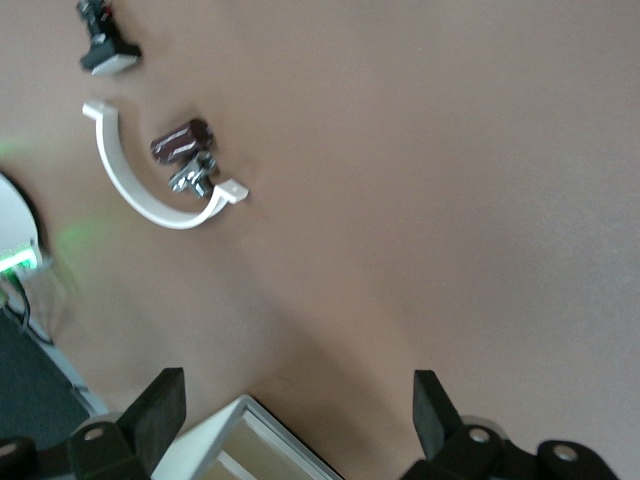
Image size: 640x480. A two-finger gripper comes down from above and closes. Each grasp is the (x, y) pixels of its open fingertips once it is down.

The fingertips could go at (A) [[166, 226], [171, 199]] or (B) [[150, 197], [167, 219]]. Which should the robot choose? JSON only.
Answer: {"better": "A", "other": "finger_hits_object"}

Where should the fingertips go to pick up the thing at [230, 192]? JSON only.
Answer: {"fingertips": [[177, 235], [184, 197]]}

